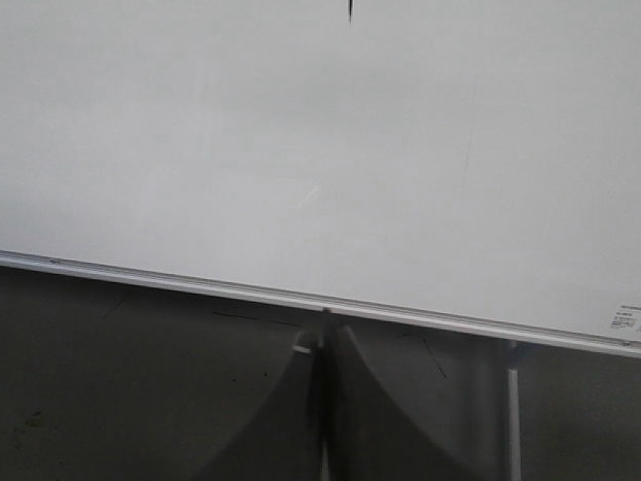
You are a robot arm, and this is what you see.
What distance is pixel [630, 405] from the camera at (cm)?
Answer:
It's about 103.5 cm away.
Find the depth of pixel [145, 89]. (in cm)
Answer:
Approximately 37.1 cm.
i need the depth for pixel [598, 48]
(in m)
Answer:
0.322 m or so.
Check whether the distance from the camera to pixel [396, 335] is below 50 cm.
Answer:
no
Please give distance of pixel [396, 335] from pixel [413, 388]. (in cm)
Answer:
My estimate is 11.9 cm.
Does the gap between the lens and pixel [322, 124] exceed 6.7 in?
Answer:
yes
